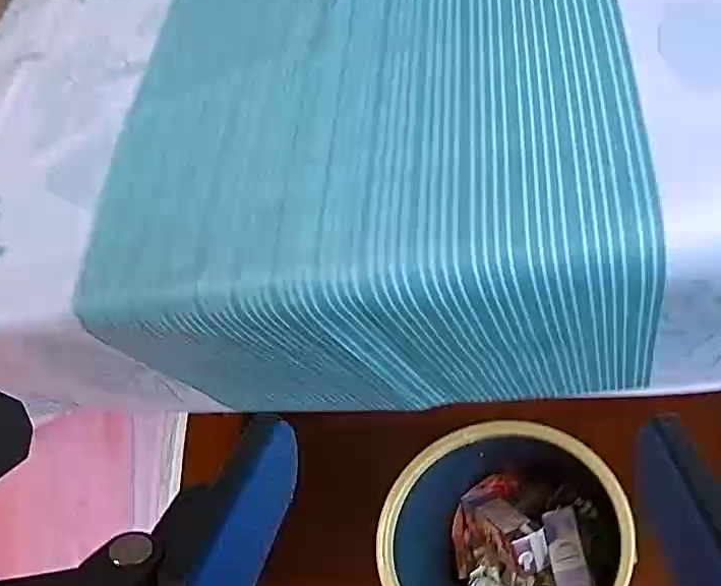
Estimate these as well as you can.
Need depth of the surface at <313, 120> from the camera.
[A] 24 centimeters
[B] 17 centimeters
[A] 24 centimeters
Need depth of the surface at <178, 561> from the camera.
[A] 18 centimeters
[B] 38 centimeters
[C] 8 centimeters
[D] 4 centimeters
[C] 8 centimeters
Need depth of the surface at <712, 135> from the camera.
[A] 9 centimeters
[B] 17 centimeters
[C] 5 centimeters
[B] 17 centimeters
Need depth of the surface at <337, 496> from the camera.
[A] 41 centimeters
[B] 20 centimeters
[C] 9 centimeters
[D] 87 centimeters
[D] 87 centimeters
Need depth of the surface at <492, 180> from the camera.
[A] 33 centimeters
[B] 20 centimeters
[B] 20 centimeters
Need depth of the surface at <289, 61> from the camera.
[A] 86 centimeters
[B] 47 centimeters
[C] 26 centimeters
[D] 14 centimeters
[C] 26 centimeters
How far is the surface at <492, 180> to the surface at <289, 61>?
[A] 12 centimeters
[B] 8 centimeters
[A] 12 centimeters
